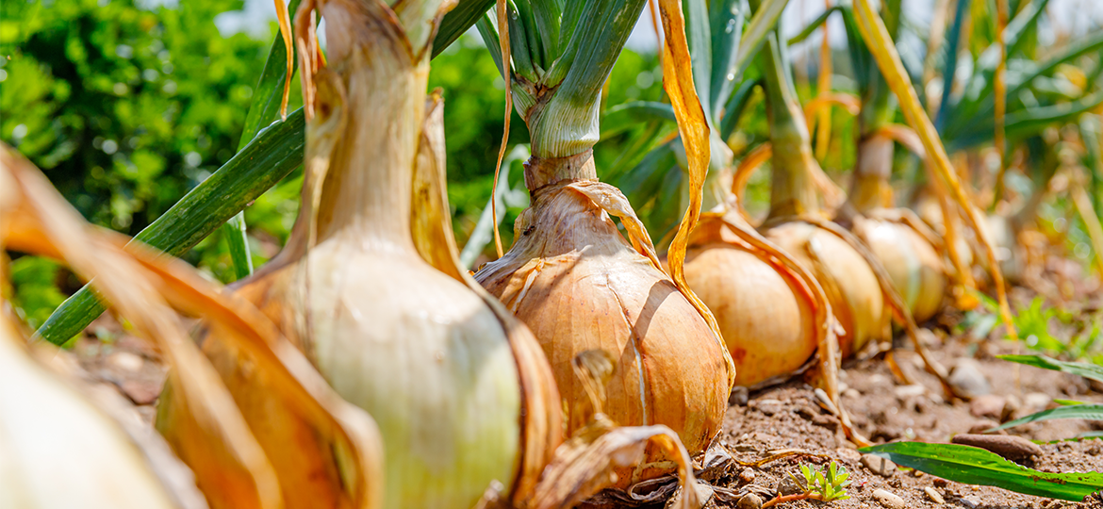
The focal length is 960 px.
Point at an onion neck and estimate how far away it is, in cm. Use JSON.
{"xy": [376, 150], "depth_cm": 25.3}
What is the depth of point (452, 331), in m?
0.236
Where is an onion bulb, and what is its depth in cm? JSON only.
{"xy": [808, 217], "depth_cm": 56.9}
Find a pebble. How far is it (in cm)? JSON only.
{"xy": [1001, 445], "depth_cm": 40.2}
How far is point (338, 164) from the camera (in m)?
0.254
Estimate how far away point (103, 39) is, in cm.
73.0
